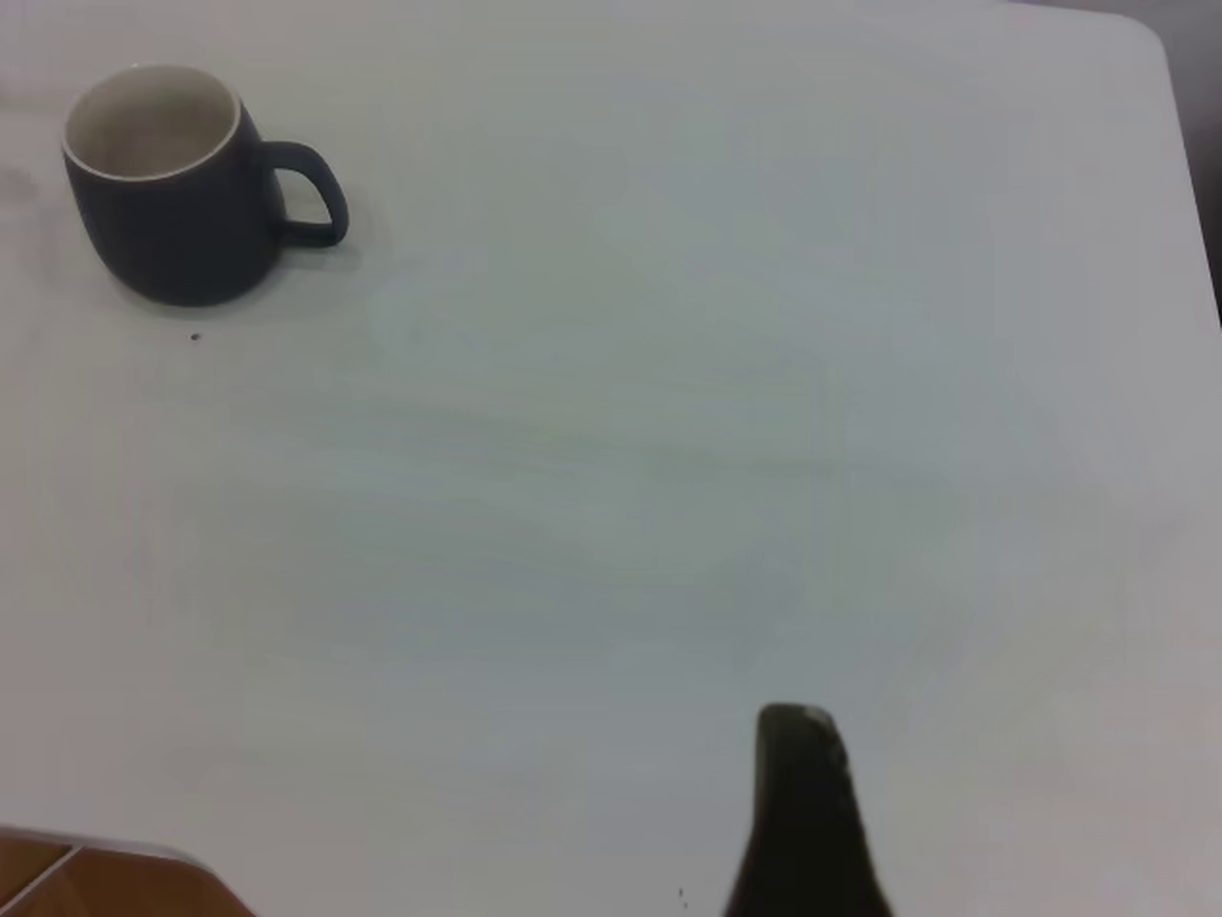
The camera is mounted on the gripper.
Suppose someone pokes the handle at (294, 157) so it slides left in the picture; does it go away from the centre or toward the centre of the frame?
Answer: Away from the centre
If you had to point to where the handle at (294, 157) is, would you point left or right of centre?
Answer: Left
